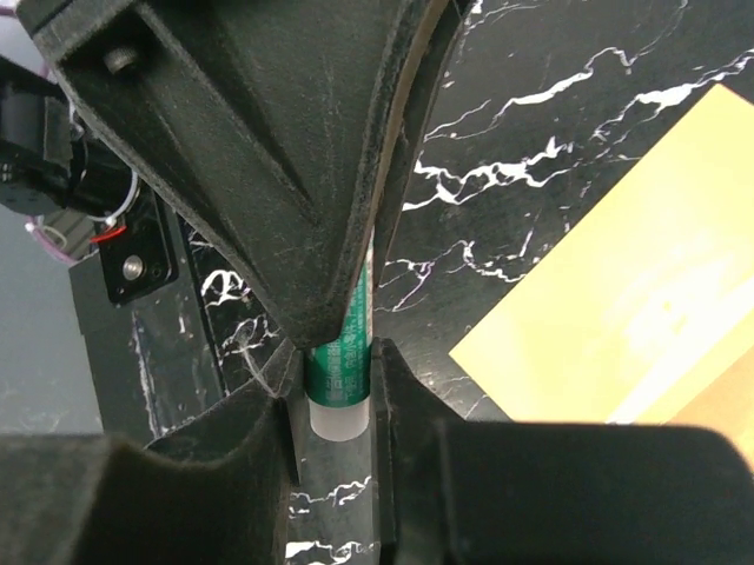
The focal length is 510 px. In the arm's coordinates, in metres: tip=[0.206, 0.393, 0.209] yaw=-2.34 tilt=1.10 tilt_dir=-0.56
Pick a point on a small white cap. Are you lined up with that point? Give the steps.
Small white cap: pixel (338, 424)
Where the gripper would land if it went straight down: (460, 366)
Error right in the image ≈ 0.006 m (measured parallel to the ground, though from here the point appears left of the landing spot)
Error up in the image ≈ -0.021 m
Image right, in the arm's axes = (cos(yaw), sin(yaw)) = (cos(-2.34), sin(-2.34)) = (-0.696, -0.718)
Image up, in the arm's axes = (-sin(yaw), cos(yaw)) = (0.718, -0.696)
Move = error right · image right + error up · image up = 0.006 · (-0.696, -0.718) + (-0.021) · (0.718, -0.696) = (-0.019, 0.010) m
New position = tip + move = (0.206, 0.393) + (-0.019, 0.010) = (0.187, 0.403) m
Distance to move = √((-0.019)² + 0.010²) = 0.021 m
Lined up (within 0.02 m)? 0.021 ≥ 0.02, so no
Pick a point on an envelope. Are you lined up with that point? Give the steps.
Envelope: pixel (637, 332)
Where the gripper would land if it went straight down: (460, 366)
Error right in the image ≈ 0.102 m
Error up in the image ≈ 0.017 m
Image right, in the arm's axes = (cos(yaw), sin(yaw)) = (cos(-2.34), sin(-2.34)) = (-0.696, -0.718)
Image up, in the arm's axes = (-sin(yaw), cos(yaw)) = (0.718, -0.696)
Move = error right · image right + error up · image up = 0.102 · (-0.696, -0.718) + 0.017 · (0.718, -0.696) = (-0.059, -0.085) m
New position = tip + move = (0.206, 0.393) + (-0.059, -0.085) = (0.147, 0.308) m
Distance to move = √((-0.059)² + (-0.085)²) = 0.103 m
Lined up (within 0.02 m)? 0.103 ≥ 0.02, so no
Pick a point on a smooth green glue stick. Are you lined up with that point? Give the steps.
Smooth green glue stick: pixel (338, 359)
Where the gripper would land if it went straight down: (460, 366)
Error right in the image ≈ 0.010 m (measured parallel to the ground, though from here the point appears left of the landing spot)
Error up in the image ≈ -0.004 m
Image right, in the arm's axes = (cos(yaw), sin(yaw)) = (cos(-2.34), sin(-2.34)) = (-0.696, -0.718)
Image up, in the arm's axes = (-sin(yaw), cos(yaw)) = (0.718, -0.696)
Move = error right · image right + error up · image up = 0.010 · (-0.696, -0.718) + (-0.004) · (0.718, -0.696) = (-0.010, -0.004) m
New position = tip + move = (0.206, 0.393) + (-0.010, -0.004) = (0.196, 0.389) m
Distance to move = √((-0.010)² + (-0.004)²) = 0.011 m
Lined up (within 0.02 m)? 0.011 < 0.02, so yes
